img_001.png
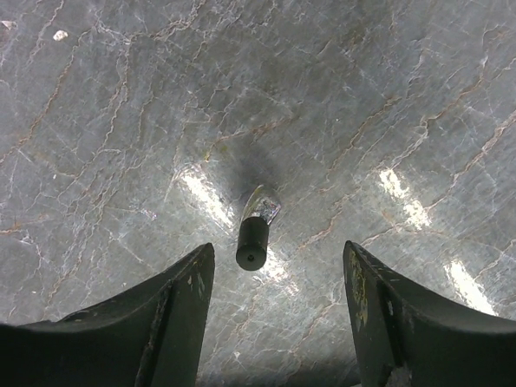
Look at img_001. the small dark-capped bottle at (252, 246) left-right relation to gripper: left
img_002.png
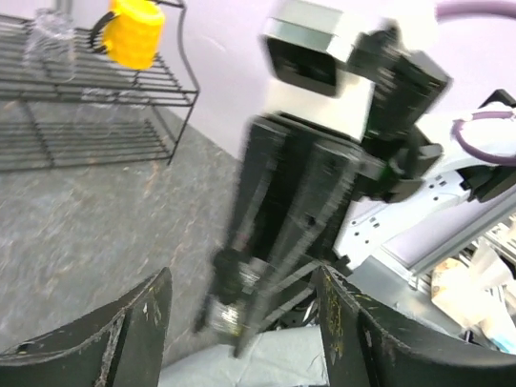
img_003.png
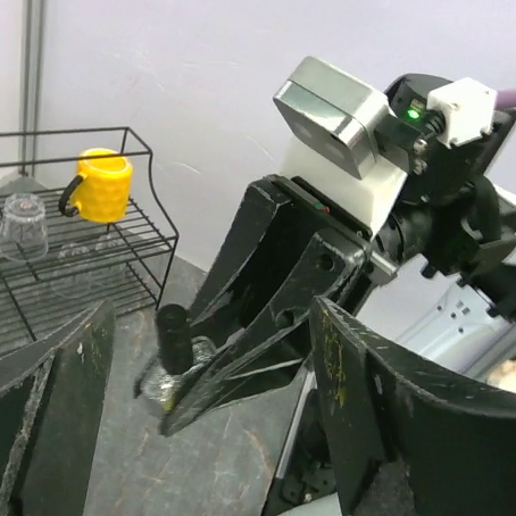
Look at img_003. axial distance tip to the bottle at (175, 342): 0.010 m
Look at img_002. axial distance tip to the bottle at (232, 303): 0.012 m
